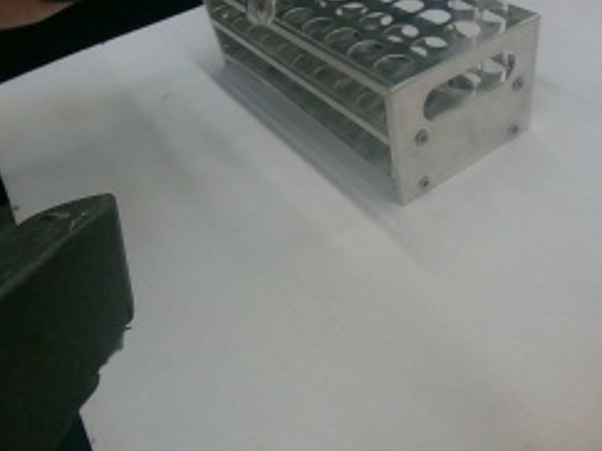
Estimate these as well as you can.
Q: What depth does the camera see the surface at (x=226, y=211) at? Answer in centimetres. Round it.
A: 32 centimetres
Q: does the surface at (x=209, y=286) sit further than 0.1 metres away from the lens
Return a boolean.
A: true
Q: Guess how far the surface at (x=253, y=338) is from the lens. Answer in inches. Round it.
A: 10 inches
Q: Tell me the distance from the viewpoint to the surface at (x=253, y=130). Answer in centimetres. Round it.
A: 38 centimetres
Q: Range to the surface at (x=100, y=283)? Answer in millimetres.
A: 82 millimetres
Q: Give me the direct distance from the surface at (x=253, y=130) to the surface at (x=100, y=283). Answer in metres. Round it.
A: 0.31 metres
